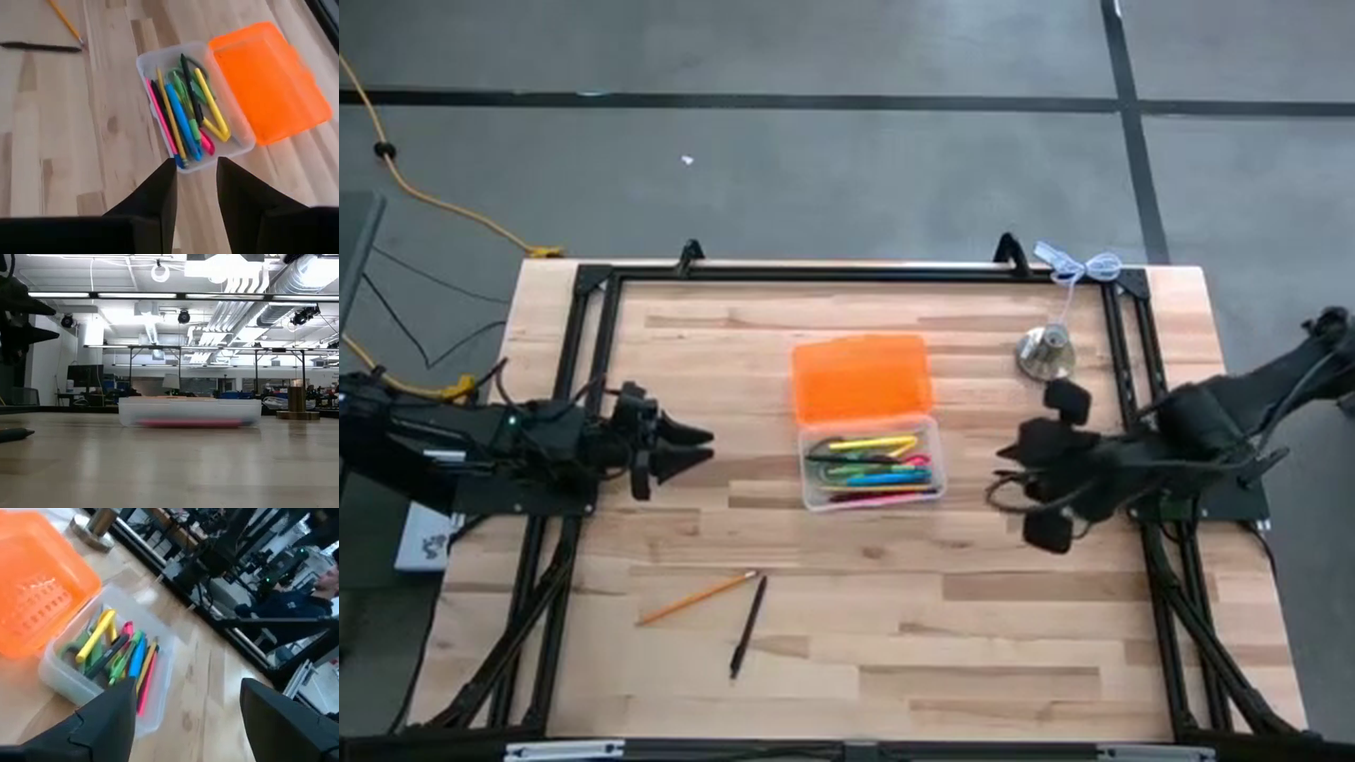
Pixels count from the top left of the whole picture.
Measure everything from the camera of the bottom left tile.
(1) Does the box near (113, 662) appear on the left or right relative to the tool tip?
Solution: Left.
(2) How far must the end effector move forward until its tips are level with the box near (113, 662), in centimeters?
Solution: 20.5 centimeters.
